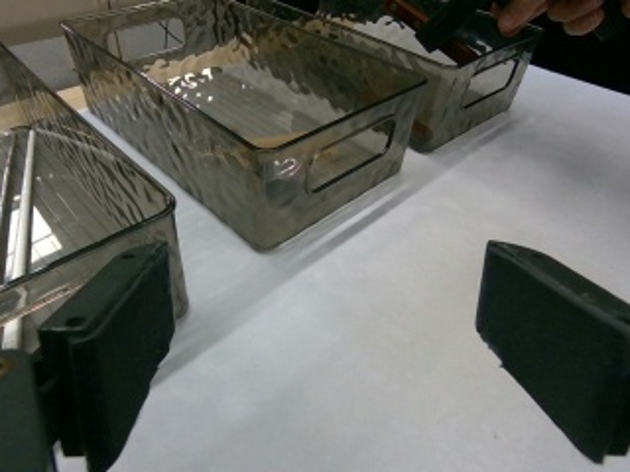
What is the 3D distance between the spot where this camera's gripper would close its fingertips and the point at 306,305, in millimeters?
134

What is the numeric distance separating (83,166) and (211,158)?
8.8cm

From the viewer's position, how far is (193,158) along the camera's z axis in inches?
10.84

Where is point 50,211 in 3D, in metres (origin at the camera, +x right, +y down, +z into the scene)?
(-0.179, -0.017, 0.278)

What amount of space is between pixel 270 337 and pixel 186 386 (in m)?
0.05

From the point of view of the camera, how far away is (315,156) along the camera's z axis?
249 mm

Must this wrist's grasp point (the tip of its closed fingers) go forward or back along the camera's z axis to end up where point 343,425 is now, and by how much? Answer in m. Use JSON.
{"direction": "forward", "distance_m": 0.081}

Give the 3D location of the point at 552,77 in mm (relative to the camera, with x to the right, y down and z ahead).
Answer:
(279, -186, 515)

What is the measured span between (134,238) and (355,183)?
169mm

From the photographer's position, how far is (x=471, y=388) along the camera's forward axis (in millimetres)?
215

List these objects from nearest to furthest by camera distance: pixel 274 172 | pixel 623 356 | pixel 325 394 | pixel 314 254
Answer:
1. pixel 623 356
2. pixel 325 394
3. pixel 274 172
4. pixel 314 254

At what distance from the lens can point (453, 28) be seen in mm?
367

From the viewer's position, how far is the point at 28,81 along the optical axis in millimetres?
281

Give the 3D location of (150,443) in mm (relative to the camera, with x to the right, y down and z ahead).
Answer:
(-72, 91, 181)

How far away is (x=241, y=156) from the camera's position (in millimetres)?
231

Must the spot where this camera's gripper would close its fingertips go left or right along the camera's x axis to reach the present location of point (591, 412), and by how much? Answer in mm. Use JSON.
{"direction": "right", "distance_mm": 42}

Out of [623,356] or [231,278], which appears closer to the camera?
[623,356]

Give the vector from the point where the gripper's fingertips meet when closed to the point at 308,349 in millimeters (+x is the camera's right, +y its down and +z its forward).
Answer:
(-7, 51, 109)

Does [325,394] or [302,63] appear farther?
[302,63]

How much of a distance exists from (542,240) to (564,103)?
246 mm

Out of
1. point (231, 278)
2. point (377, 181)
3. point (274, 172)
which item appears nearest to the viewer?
point (274, 172)

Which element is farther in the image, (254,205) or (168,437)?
(254,205)

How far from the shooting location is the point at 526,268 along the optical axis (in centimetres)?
8.4

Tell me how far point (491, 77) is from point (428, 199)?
136 millimetres

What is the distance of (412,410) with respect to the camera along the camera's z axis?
0.667 ft

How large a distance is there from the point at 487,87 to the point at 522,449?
297 mm

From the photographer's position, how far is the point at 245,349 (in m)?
0.22
